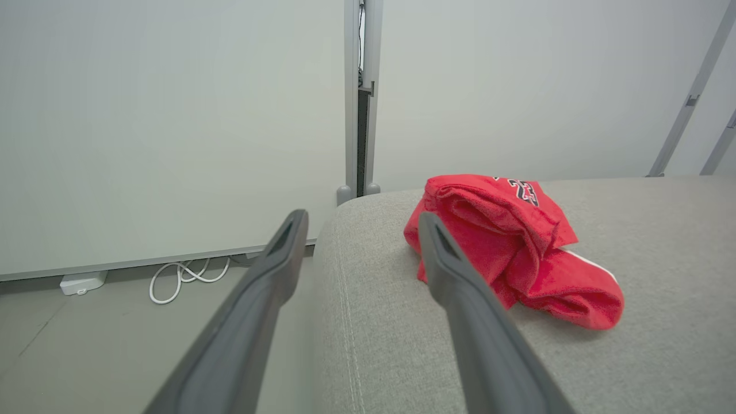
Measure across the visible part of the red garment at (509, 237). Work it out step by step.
True size ~ 18.2 cm
Endpoints: (426, 185), (622, 308)
Size in pixels = sqrt((622 - 426)**2 + (308 - 185)**2) = 231 px
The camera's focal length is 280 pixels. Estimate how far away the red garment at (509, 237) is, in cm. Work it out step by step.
Distance from the camera = focal length * true size / size in pixels = 280 * 18.2 / 231 = 22.1 cm
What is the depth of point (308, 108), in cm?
63.6
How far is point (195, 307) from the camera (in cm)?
69.4
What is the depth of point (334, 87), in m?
0.63
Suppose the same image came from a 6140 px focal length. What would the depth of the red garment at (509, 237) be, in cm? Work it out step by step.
Distance from the camera = focal length * true size / size in pixels = 6140 * 18.2 / 231 = 483.8 cm
